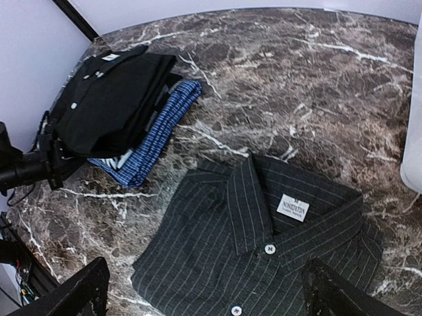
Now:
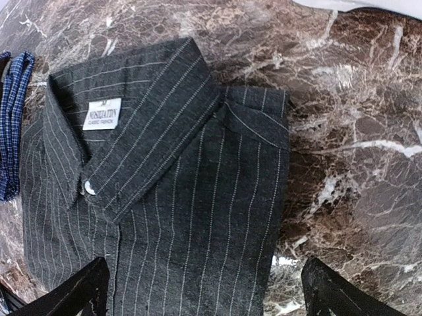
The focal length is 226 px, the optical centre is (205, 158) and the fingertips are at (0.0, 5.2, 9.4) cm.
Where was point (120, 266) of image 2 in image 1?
[260, 302]
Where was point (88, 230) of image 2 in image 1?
[243, 273]
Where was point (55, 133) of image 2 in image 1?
[247, 200]
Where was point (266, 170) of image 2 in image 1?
[368, 269]
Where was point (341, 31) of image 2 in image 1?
[417, 207]
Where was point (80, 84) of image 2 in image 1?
[276, 175]
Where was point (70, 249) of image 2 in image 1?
[212, 280]
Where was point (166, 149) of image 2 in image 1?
[330, 245]
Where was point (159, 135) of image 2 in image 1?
[330, 237]
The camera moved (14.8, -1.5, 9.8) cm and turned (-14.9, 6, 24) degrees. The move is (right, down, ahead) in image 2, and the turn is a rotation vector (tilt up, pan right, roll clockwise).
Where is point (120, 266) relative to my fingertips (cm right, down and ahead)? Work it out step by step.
Same point in image 1: (260, 302)
Lens distortion: too large to triangulate
Depth: about 14.8 cm
Right of the camera: about -6.3 cm
Down from the camera: about 8.1 cm
Offset = (right, down, depth) - fingertips = (-6.3, 8.1, 14.8) - (0.0, 5.2, 9.4) = (-6.3, 2.9, 5.4) cm
Is that point where the fingertips would close? no
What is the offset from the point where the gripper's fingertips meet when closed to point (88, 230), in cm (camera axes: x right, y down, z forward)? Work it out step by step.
Same point in image 1: (243, 273)
Lens distortion: too large to triangulate
Depth: about 16.0 cm
Right of the camera: about -9.4 cm
Down from the camera: about 5.8 cm
Offset = (right, down, depth) - fingertips = (-9.4, 5.8, 16.0) - (0.0, 5.2, 9.4) = (-9.4, 0.6, 6.6) cm
Is that point where the fingertips would close? no
